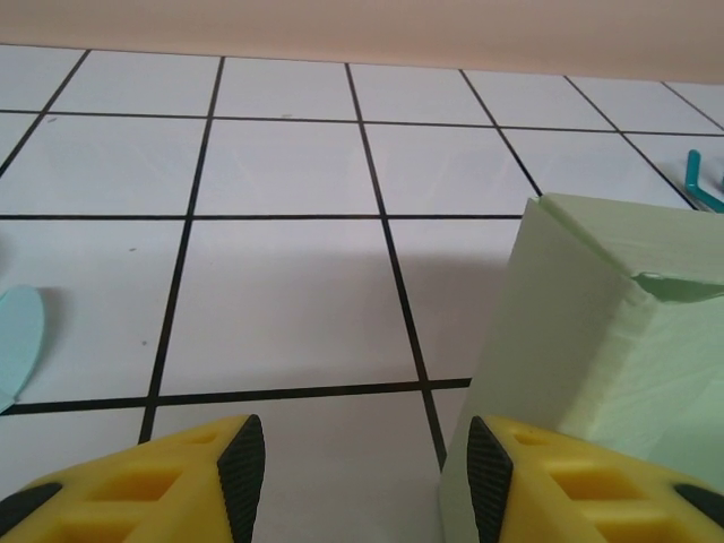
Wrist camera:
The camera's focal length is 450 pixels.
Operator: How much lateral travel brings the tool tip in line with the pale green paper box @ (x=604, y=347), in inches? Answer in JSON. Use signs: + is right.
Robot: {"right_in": 1.5}
